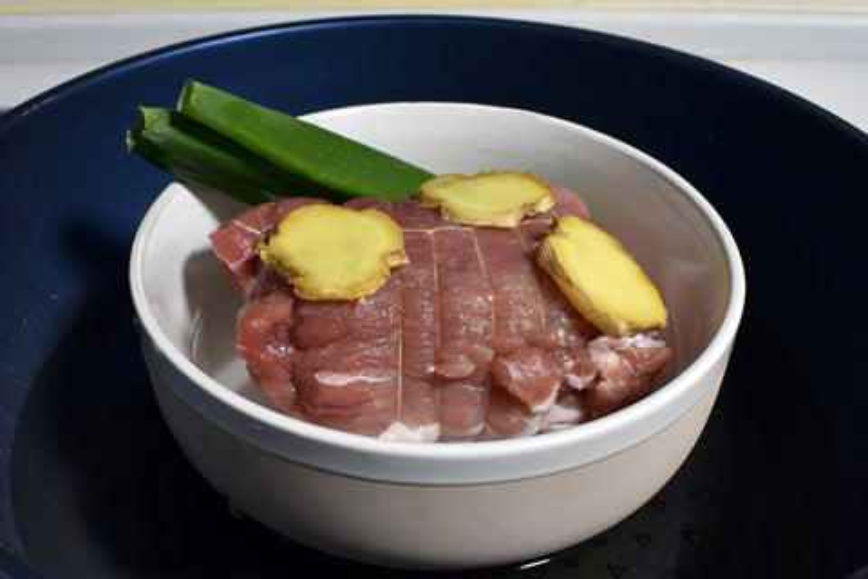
[request] What's the white ceramic bowl near x=445, y=478's width? [cm]
[reply] roughly 15.8 cm
[request] How long is the raw pork meat physically? [cm]
[reply] Approximately 12.5 cm.
[request] Looking at the picture, what's the actual width of the green onion near x=302, y=145? [cm]
[reply] 1.7 cm or so.
[request] Give an estimate of the overall length of the yellow ginger slice near x=335, y=252. [cm]
[reply] Approximately 4.3 cm.
[request] Work out how far the green onion near x=302, y=145 is from the camera's viewpoint. [cm]
[reply] 41.3 cm or so.
[request] Let me know the depth of the raw pork meat. [cm]
[reply] Estimated at 36.1 cm.
